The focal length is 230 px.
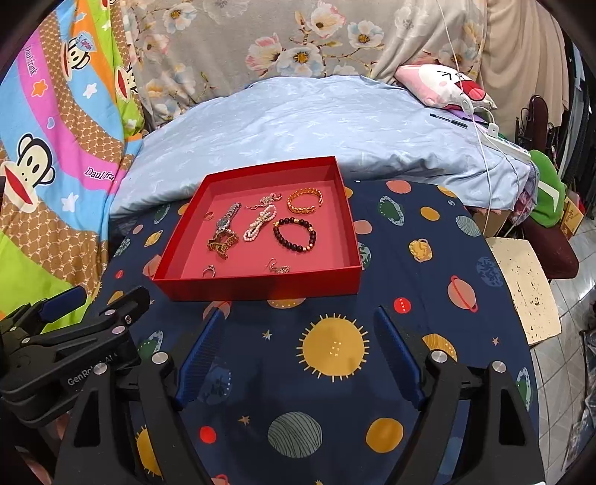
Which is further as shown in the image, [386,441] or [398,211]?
[398,211]

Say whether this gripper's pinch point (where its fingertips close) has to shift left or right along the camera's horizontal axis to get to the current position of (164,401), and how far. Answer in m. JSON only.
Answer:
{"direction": "left", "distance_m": 0.044}

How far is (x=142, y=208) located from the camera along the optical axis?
16.92 inches

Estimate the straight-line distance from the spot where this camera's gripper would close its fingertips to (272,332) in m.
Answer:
0.117

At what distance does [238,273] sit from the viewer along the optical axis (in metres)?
0.290

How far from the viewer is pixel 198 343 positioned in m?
0.086

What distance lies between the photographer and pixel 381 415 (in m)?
0.160

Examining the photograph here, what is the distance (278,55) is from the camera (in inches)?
30.57

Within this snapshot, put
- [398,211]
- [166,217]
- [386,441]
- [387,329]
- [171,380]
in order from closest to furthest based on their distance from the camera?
[171,380], [387,329], [386,441], [398,211], [166,217]

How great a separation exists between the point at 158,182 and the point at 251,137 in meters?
0.249

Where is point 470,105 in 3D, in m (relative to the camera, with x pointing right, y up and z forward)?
(0.443, 0.376, 0.380)

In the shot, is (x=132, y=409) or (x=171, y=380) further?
(x=132, y=409)

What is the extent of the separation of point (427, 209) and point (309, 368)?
299 mm

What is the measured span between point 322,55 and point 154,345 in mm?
1199

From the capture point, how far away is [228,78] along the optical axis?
2.782 ft

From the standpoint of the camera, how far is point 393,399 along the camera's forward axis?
16.7 centimetres

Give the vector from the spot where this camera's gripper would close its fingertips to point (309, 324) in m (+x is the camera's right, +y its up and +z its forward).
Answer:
(0.009, -0.040, 0.103)

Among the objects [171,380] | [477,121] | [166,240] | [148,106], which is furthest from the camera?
[148,106]

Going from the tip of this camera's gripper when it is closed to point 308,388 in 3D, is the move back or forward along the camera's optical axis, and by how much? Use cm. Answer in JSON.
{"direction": "forward", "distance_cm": 5.9}

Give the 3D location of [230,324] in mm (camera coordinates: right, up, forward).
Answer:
(-78, -82, 242)

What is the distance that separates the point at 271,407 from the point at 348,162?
0.396 metres

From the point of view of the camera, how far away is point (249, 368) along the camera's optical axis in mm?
207

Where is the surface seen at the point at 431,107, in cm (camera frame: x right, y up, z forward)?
(50.6, 54.7, 64.8)

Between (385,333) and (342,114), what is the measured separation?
657 millimetres

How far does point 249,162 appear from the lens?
422 millimetres

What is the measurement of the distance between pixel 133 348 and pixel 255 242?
9.93 inches
